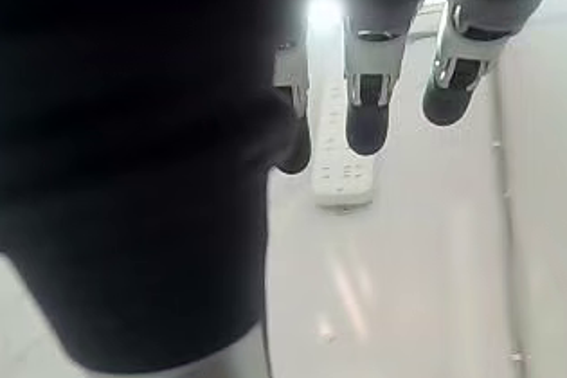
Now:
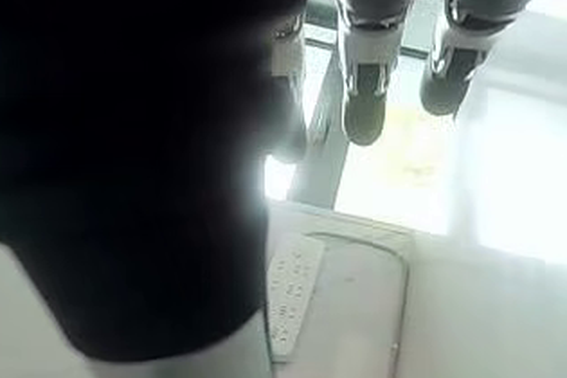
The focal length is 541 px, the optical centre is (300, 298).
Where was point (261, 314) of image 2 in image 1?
on the gripper
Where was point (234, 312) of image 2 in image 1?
on the gripper
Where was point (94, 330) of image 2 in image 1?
on the gripper
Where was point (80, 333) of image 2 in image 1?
on the gripper
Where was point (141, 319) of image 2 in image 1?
on the gripper
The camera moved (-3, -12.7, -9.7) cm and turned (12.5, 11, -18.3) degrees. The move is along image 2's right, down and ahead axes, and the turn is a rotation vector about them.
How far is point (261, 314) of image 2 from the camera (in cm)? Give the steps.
Same point in image 1: it moves with the camera, so can't triangulate
Estimated depth ≈ 7.3 cm
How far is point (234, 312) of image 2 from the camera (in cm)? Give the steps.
Same point in image 1: it moves with the camera, so can't triangulate
Estimated depth ≈ 6.8 cm
